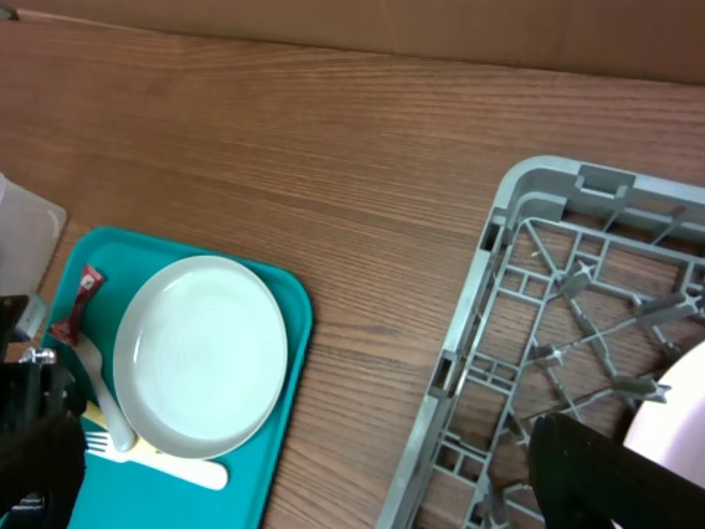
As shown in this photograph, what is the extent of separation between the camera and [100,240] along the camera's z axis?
505mm

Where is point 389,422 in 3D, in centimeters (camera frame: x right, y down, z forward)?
(3.0, 12.9, 39.3)

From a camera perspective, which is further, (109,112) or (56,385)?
(109,112)

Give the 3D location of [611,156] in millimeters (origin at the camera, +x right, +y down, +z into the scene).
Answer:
(203, -85, 395)

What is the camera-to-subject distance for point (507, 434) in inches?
14.50

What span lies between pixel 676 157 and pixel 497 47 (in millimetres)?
163

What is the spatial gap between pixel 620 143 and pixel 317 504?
37.9 cm

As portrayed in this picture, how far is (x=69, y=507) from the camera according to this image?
0.086m

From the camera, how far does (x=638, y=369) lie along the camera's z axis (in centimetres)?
35.7

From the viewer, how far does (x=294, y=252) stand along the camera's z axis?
44.9 cm

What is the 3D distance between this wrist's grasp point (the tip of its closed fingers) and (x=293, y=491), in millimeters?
347

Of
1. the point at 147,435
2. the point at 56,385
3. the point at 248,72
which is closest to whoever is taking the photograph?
the point at 56,385

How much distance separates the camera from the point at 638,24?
34.9 centimetres

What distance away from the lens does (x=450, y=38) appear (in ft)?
1.388

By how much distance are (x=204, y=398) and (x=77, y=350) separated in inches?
6.53

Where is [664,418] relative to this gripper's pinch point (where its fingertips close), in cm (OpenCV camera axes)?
(20.1, 6.0, 21.8)

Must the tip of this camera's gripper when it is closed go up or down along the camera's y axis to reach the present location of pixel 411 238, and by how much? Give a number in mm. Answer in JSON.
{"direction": "up", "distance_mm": 57}

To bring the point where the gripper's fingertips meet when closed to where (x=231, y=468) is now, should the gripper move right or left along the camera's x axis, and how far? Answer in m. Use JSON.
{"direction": "left", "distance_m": 0.098}

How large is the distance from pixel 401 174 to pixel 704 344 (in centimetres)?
24.9

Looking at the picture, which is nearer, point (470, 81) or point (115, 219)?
point (470, 81)

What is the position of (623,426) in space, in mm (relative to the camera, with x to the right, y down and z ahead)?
(188, 113, 350)

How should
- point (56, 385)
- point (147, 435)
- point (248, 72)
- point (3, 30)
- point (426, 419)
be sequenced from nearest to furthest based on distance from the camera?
point (426, 419) < point (56, 385) < point (147, 435) < point (248, 72) < point (3, 30)

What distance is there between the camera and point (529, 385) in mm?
372

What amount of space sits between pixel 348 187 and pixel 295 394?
0.195m

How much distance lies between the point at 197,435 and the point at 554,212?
1.161ft

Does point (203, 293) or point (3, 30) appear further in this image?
point (3, 30)

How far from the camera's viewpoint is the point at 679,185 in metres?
0.288
